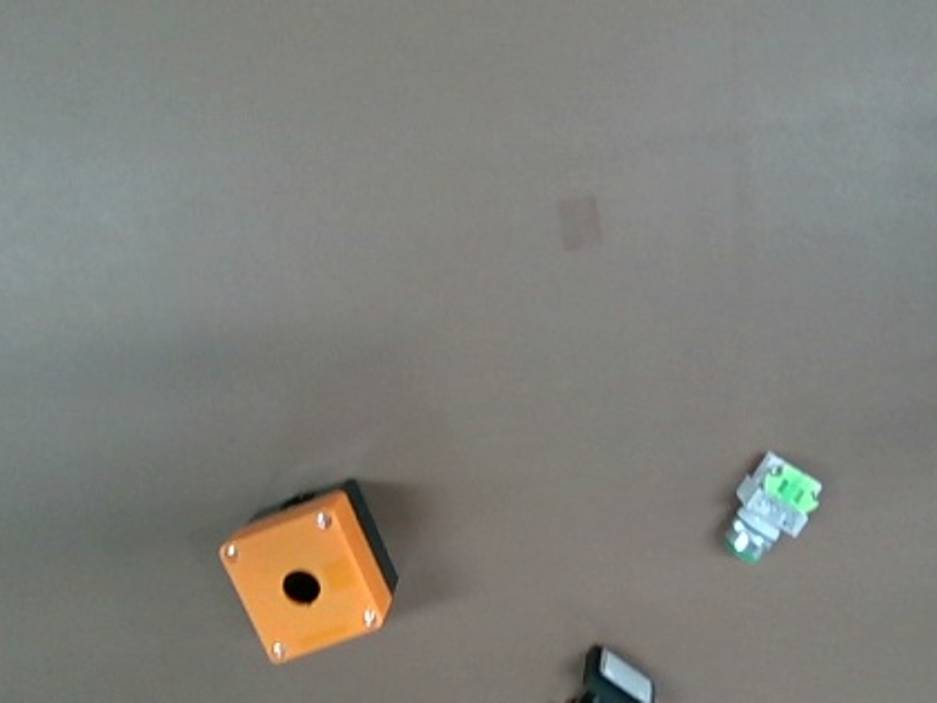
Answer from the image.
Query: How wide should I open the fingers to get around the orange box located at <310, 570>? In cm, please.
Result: 8.5
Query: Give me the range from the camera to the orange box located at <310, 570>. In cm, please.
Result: 49.0
